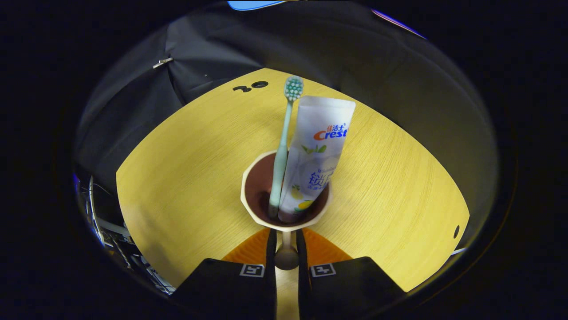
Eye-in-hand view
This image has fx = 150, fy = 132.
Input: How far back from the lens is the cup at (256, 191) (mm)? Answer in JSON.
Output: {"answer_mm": 137}
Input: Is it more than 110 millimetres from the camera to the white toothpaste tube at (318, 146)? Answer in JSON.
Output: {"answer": false}
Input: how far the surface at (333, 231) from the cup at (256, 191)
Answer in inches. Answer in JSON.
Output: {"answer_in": 5.1}
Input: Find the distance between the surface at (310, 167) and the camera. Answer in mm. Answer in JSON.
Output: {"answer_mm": 93}
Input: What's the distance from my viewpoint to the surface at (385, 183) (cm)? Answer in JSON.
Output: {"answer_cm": 20.9}
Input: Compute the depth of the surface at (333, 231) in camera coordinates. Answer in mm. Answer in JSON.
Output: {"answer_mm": 173}
